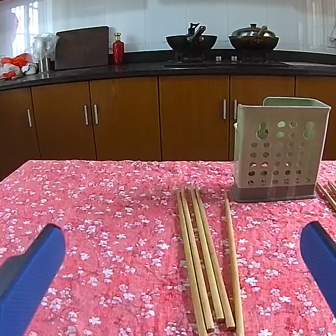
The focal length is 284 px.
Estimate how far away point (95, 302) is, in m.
0.23
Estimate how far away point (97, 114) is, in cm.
152.2
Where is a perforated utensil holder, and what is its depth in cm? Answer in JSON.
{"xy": [278, 149], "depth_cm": 37.9}
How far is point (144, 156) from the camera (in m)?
1.61
